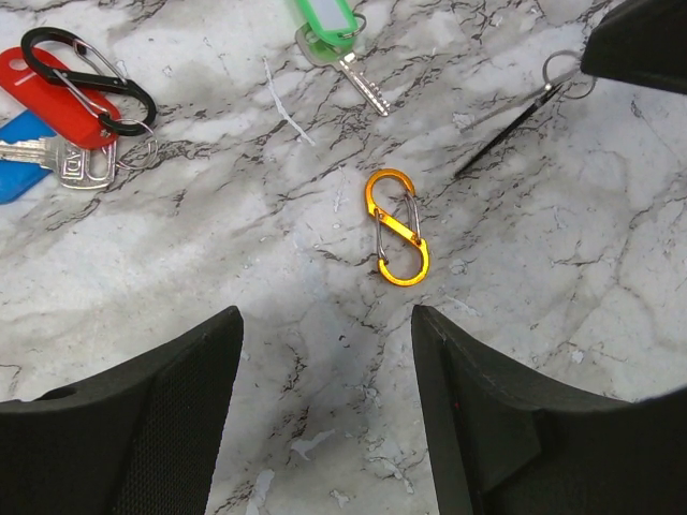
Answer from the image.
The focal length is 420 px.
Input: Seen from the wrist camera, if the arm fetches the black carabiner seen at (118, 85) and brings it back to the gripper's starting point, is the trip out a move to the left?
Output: yes
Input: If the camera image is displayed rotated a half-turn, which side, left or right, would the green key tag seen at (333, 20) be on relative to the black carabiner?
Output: left
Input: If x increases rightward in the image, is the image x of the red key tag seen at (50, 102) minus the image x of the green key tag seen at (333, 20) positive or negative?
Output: negative
